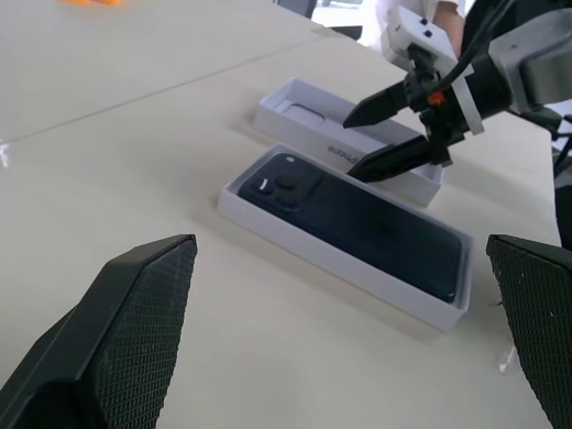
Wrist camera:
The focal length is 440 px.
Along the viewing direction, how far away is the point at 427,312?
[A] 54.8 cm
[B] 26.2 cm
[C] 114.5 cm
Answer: [B]
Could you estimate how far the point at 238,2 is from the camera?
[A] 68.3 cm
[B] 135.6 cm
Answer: [A]
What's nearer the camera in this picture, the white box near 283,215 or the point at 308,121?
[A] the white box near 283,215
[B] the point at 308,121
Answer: [A]
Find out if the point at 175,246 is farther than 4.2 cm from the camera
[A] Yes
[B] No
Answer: [A]
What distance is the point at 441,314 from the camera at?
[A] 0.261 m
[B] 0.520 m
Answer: [A]
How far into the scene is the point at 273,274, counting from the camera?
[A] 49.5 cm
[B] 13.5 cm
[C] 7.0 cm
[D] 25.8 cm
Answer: [D]
